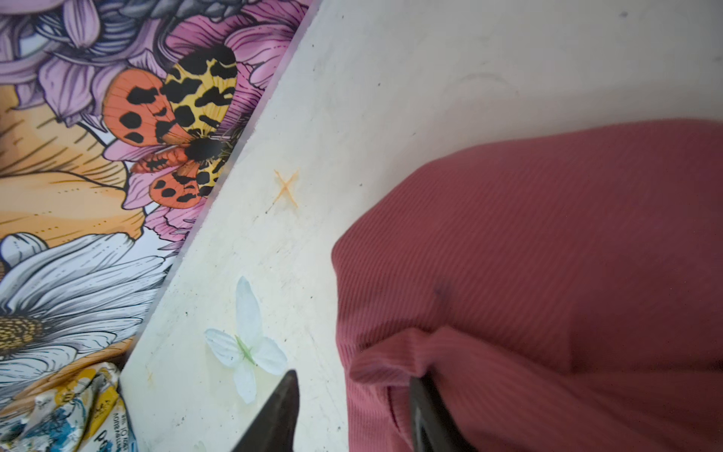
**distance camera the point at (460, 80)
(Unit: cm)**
Relative to the camera, the point at (460, 80) sits at a depth of 11.4 centimetres.

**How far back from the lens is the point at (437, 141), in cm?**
Along the camera's viewing axis, the point at (437, 141) is 12.3 centimetres out.

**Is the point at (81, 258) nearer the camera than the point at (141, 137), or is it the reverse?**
In the comparison between the point at (81, 258) and the point at (141, 137), the closer to the camera is the point at (141, 137).

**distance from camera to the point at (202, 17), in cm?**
As far as I can tell, the point at (202, 17) is 14.5 centimetres from the camera.

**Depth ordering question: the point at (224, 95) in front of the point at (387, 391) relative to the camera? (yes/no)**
no

